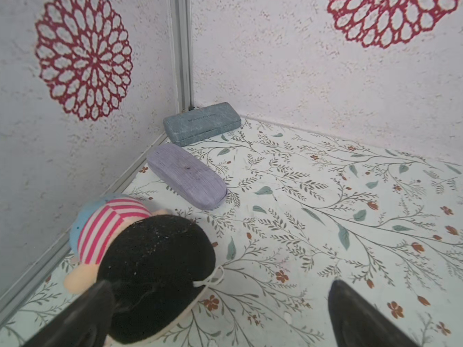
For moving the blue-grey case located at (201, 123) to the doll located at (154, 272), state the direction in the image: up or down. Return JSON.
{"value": "down"}
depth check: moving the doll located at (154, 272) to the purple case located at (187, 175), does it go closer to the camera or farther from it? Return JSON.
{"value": "farther"}
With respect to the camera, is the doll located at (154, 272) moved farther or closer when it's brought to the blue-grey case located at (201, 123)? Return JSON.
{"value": "farther"}
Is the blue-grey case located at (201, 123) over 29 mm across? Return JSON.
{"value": true}
